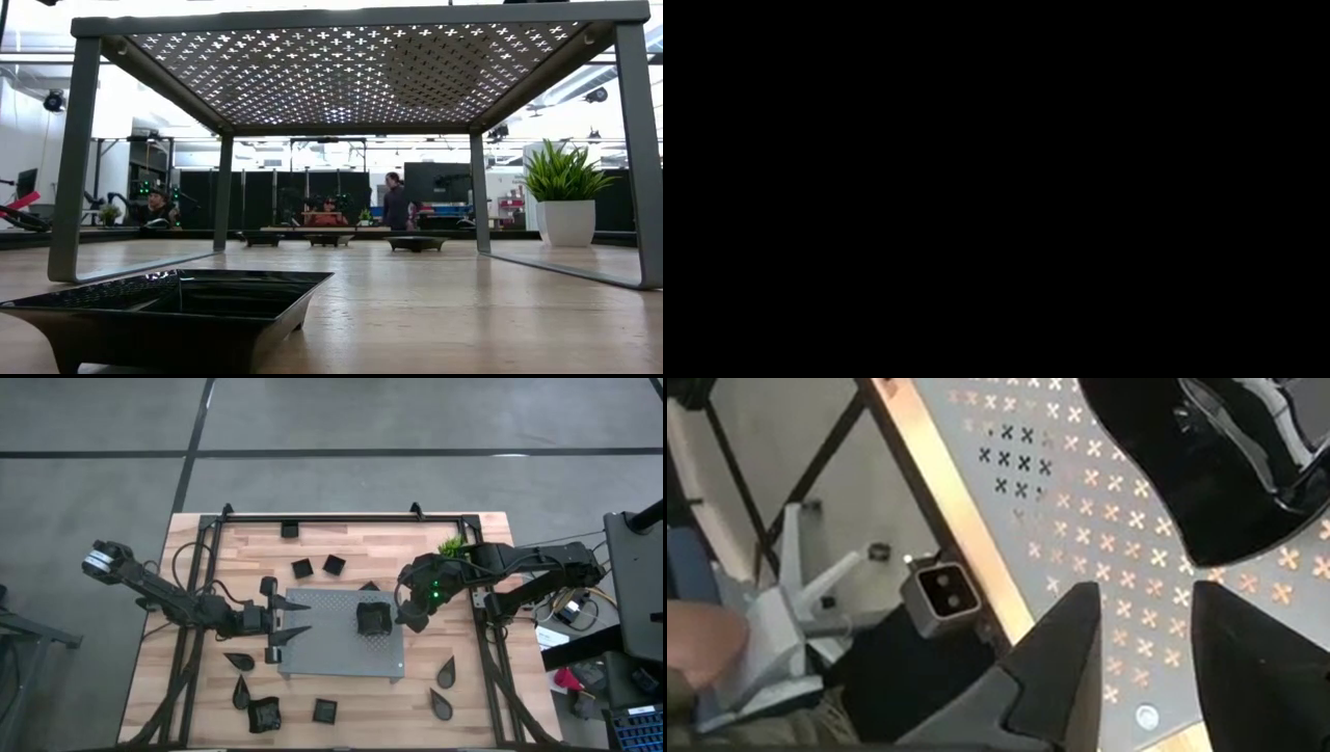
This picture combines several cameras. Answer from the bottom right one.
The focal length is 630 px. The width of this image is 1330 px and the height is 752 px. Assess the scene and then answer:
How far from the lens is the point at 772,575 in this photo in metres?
2.568

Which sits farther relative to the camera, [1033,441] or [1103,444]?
[1033,441]

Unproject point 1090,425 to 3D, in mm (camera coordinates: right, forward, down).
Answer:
(35, 231, -53)

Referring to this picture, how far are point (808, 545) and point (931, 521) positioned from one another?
1879 millimetres

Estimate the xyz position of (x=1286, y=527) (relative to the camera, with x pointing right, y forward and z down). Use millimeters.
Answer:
(78, 160, -10)

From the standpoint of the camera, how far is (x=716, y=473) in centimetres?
282.1

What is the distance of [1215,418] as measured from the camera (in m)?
0.191

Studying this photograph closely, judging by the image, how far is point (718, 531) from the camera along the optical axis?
2.832 metres

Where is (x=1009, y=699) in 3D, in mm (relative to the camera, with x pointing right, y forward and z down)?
(1, 68, 14)

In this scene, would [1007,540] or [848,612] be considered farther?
[848,612]

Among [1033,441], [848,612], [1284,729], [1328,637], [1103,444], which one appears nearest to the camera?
[1284,729]

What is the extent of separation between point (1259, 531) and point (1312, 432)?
0.035m

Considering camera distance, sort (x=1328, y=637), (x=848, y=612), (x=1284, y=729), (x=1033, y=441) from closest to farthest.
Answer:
1. (x=1284, y=729)
2. (x=1328, y=637)
3. (x=1033, y=441)
4. (x=848, y=612)

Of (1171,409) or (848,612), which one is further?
(848,612)

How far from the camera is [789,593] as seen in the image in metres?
2.184

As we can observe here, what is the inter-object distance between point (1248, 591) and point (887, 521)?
1.867 meters

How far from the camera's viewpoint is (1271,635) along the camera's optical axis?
0.079 meters

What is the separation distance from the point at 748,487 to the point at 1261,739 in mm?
2762

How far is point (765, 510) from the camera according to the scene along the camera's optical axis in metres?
2.545

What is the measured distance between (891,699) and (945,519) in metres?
0.434

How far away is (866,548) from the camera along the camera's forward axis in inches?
79.51

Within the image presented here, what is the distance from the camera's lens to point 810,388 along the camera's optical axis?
2.241m

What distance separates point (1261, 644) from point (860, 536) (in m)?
2.099
